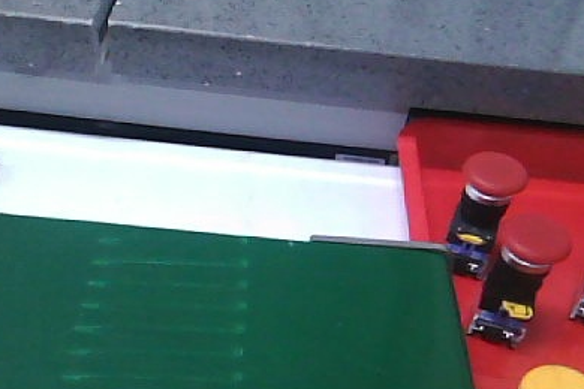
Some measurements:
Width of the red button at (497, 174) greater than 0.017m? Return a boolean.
True
